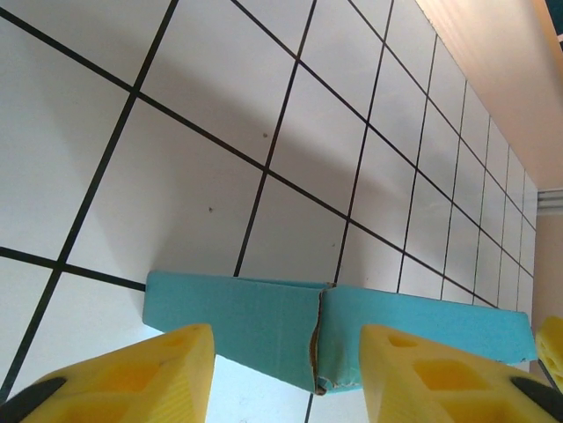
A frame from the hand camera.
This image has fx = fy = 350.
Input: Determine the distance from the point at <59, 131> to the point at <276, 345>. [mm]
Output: 147 millimetres
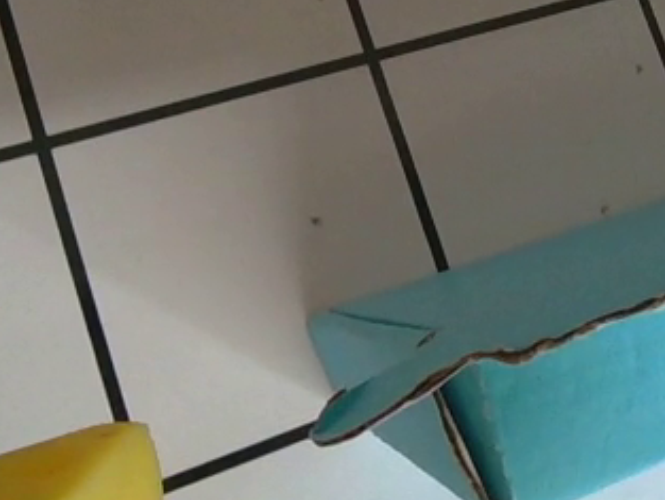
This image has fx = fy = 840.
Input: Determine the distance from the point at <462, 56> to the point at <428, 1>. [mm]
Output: 21 millimetres
